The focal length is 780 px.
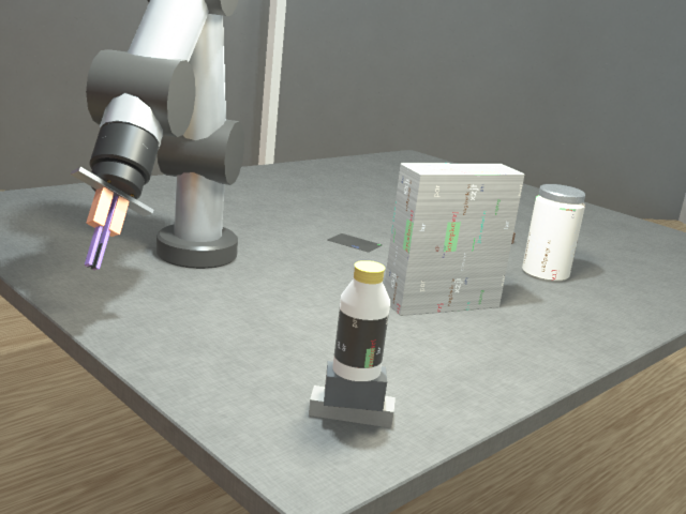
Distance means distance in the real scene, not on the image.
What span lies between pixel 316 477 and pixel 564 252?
0.707 meters

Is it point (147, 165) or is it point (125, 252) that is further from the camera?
point (125, 252)

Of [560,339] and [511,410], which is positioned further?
[560,339]

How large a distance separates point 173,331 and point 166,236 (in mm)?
266

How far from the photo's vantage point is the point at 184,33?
0.985 metres

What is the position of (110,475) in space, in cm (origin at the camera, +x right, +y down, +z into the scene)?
(-49.4, 46.6, 165.6)

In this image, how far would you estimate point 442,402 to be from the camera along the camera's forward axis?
2.895 ft

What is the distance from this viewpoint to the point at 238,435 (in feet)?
2.547

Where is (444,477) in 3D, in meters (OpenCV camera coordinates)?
(0.102, 0.222, 0.783)

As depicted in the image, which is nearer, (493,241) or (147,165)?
(147,165)

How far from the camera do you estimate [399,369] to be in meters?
0.945

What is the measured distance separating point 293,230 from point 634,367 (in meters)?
0.631

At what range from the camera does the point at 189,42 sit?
99.4cm

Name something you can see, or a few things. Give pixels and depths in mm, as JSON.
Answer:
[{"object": "bottle", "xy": [362, 324], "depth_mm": 772}, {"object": "jar", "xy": [553, 232], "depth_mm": 1266}, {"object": "box", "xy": [451, 237], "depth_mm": 1085}, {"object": "card", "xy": [355, 242], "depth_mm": 1380}]

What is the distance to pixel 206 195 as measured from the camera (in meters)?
1.172

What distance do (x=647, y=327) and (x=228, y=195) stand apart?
836mm

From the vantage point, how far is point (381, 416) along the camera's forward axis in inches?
32.13

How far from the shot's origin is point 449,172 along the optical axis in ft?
3.452
